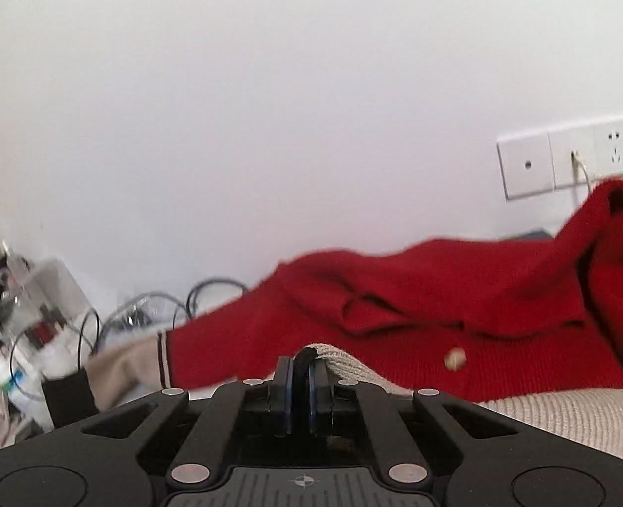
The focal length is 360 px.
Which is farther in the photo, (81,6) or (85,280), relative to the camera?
(85,280)

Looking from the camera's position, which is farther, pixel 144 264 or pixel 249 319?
pixel 144 264

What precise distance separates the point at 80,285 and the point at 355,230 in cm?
64.2

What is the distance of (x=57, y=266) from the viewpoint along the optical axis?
0.71 m

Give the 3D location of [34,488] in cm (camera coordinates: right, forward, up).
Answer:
(-4.5, 4.0, -3.8)

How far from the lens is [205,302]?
0.69 m

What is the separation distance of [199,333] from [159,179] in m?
0.28

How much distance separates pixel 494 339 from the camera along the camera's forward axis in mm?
348

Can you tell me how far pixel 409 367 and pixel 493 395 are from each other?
9.6cm

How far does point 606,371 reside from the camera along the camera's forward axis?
9.79 inches

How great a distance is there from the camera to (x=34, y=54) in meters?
0.53

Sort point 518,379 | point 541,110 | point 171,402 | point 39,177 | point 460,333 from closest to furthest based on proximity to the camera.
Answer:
point 171,402
point 518,379
point 460,333
point 541,110
point 39,177

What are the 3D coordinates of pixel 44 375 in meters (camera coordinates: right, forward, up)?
(-0.579, 0.636, -0.257)

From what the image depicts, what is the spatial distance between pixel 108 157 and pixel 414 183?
534 millimetres

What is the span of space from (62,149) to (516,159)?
81.3cm

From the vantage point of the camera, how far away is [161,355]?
527mm

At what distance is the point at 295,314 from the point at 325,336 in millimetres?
70

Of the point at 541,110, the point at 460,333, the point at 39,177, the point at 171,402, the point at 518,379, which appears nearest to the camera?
the point at 171,402

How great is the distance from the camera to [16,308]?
2.151ft

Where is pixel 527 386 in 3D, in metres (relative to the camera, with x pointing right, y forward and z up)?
(0.196, 0.284, -0.116)

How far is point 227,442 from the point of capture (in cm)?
6.5

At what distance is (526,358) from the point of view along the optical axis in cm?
30.9

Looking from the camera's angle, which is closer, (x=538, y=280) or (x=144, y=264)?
(x=538, y=280)
